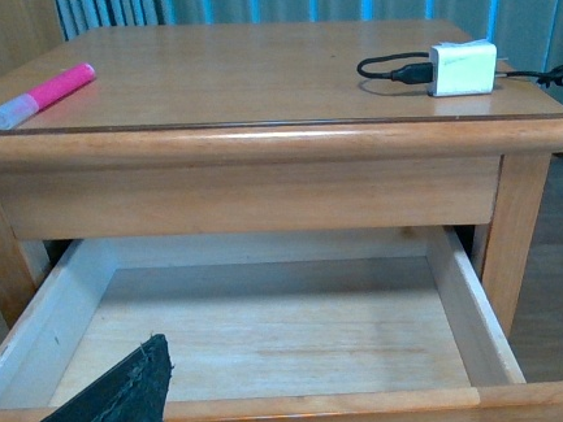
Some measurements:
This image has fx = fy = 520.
Which is closest to the camera between the spot at (x=437, y=352) and the spot at (x=18, y=387)?
A) the spot at (x=18, y=387)
B) the spot at (x=437, y=352)
Answer: A)
Which is at less depth: the spot at (x=325, y=349) or the spot at (x=454, y=395)?
A) the spot at (x=325, y=349)
B) the spot at (x=454, y=395)
Answer: B)
Which is the far one, the spot at (x=274, y=262) or the spot at (x=142, y=148)?
A) the spot at (x=274, y=262)
B) the spot at (x=142, y=148)
Answer: A)
What is the distance between the camera and the spot at (x=388, y=382)?
A) 0.186 m
B) 0.275 m
C) 0.405 m
Answer: C)
Between the spot at (x=454, y=395) and the spot at (x=437, y=352), what's the distance?
A) 0.176 m
B) 0.036 m
C) 0.080 m
Answer: A)
